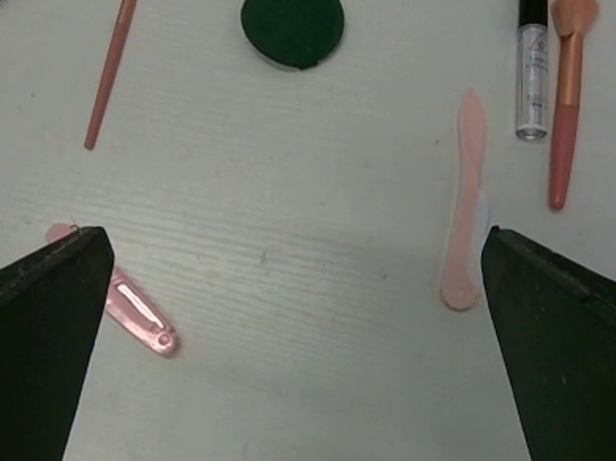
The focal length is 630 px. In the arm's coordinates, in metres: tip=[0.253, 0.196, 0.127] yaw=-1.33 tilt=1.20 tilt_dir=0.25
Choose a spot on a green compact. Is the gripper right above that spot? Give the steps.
Green compact: pixel (293, 22)
Spot straight below the gripper: (303, 305)
Error right in the picture ≈ -0.004 m
Error up in the picture ≈ 0.137 m
Picture right, in the arm's axes = (cos(yaw), sin(yaw)) = (cos(-1.33), sin(-1.33)) = (0.238, -0.971)
Picture up, in the arm's axes = (-sin(yaw), cos(yaw)) = (0.971, 0.238)
Move = error right * picture right + error up * picture up = -0.004 * (0.238, -0.971) + 0.137 * (0.971, 0.238) = (0.132, 0.036) m
Goal = tip + move = (0.253, 0.196) + (0.132, 0.036) = (0.385, 0.232) m
Length of the move = sqrt(0.132^2 + 0.036^2) = 0.137 m
Lined up (within 0.02 m)? 0.137 >= 0.02, so no
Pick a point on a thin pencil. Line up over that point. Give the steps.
Thin pencil: pixel (113, 57)
Spot straight below the gripper: (303, 305)
Error right in the picture ≈ -0.095 m
Error up in the picture ≈ 0.120 m
Picture right, in the arm's axes = (cos(yaw), sin(yaw)) = (cos(-1.33), sin(-1.33)) = (0.238, -0.971)
Picture up, in the arm's axes = (-sin(yaw), cos(yaw)) = (0.971, 0.238)
Move = error right * picture right + error up * picture up = -0.095 * (0.238, -0.971) + 0.120 * (0.971, 0.238) = (0.094, 0.121) m
Goal = tip + move = (0.253, 0.196) + (0.094, 0.121) = (0.347, 0.317) m
Length of the move = sqrt(0.094^2 + 0.121^2) = 0.153 m
Lined up before the move (within 0.02 m)? 0.153 >= 0.02, so no
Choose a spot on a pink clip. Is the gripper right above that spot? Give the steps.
Pink clip: pixel (132, 317)
Spot straight below the gripper: (303, 305)
Error right in the picture ≈ -0.075 m
Error up in the picture ≈ -0.006 m
Picture right, in the arm's axes = (cos(yaw), sin(yaw)) = (cos(-1.33), sin(-1.33)) = (0.238, -0.971)
Picture up, in the arm's axes = (-sin(yaw), cos(yaw)) = (0.971, 0.238)
Move = error right * picture right + error up * picture up = -0.075 * (0.238, -0.971) + (-0.006) * (0.971, 0.238) = (-0.024, 0.071) m
Goal = tip + move = (0.253, 0.196) + (-0.024, 0.071) = (0.229, 0.267) m
Length of the move = sqrt((-0.024)^2 + 0.071^2) = 0.075 m
Lined up (within 0.02 m)? 0.075 >= 0.02, so no
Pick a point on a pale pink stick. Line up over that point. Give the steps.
Pale pink stick: pixel (466, 201)
Spot straight below the gripper: (303, 305)
Error right in the picture ≈ 0.074 m
Error up in the picture ≈ 0.046 m
Picture right, in the arm's axes = (cos(yaw), sin(yaw)) = (cos(-1.33), sin(-1.33)) = (0.238, -0.971)
Picture up, in the arm's axes = (-sin(yaw), cos(yaw)) = (0.971, 0.238)
Move = error right * picture right + error up * picture up = 0.074 * (0.238, -0.971) + 0.046 * (0.971, 0.238) = (0.062, -0.061) m
Goal = tip + move = (0.253, 0.196) + (0.062, -0.061) = (0.315, 0.135) m
Length of the move = sqrt(0.062^2 + (-0.061)^2) = 0.087 m
Lined up before the move (within 0.02 m)? 0.087 >= 0.02, so no
